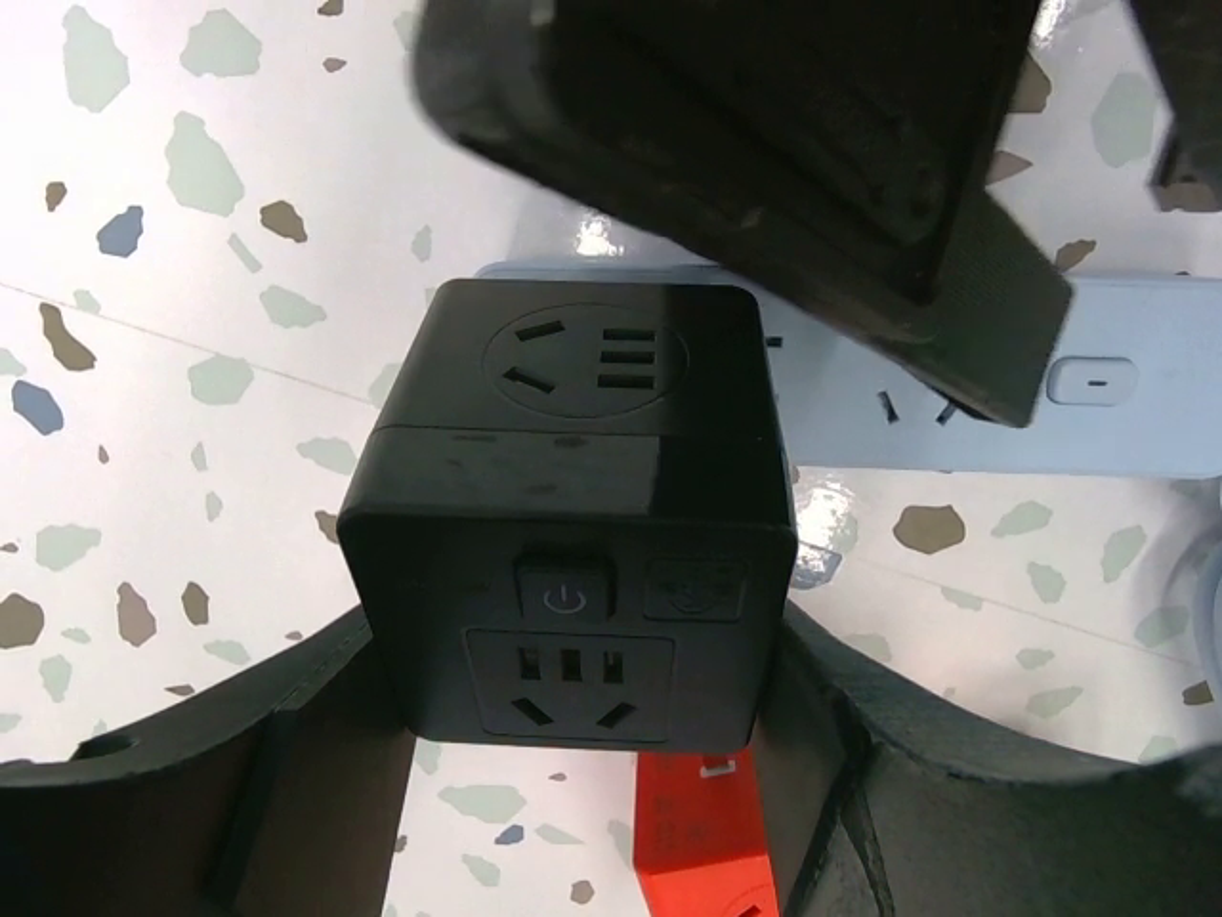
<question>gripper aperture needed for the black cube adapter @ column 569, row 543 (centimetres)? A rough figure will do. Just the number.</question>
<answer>5</answer>
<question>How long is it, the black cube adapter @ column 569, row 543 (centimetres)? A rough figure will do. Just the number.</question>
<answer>8</answer>
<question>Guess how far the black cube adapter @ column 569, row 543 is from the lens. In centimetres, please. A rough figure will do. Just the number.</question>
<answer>9</answer>
